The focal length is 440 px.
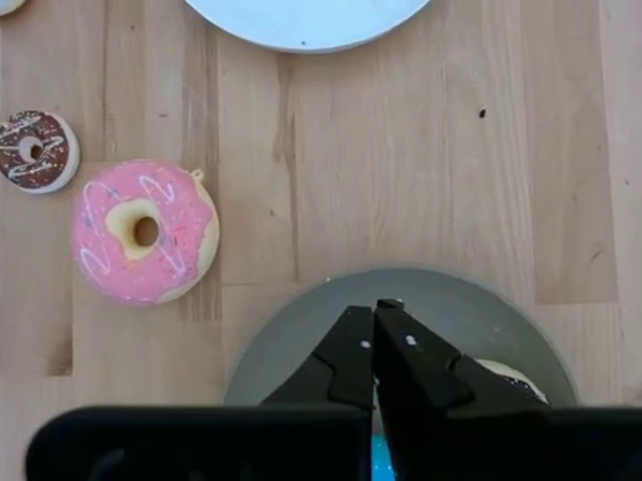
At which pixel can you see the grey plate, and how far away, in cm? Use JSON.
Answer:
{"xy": [287, 354], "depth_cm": 24.1}

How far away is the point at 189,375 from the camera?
0.852 feet

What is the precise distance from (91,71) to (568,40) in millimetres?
292

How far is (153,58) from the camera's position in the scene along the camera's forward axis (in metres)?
0.271

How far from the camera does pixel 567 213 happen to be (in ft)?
0.825

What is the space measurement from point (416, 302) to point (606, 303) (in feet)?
0.364

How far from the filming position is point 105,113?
0.890 feet

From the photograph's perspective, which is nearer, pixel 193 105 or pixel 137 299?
pixel 137 299

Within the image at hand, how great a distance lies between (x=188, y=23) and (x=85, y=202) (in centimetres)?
12.7

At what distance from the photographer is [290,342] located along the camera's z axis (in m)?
0.241

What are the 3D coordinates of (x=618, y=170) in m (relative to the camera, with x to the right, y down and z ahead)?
(0.175, -0.041, 0.251)

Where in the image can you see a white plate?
[306,15]

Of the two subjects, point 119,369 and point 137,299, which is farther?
point 119,369

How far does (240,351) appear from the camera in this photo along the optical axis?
259 mm

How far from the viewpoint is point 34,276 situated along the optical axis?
0.269 m

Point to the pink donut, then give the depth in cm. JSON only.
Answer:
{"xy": [145, 233], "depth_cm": 25.8}

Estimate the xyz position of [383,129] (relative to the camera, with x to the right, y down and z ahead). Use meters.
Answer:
(0.038, -0.066, 0.260)

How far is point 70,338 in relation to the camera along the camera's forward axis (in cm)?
26.6

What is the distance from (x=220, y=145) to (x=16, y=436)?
216mm
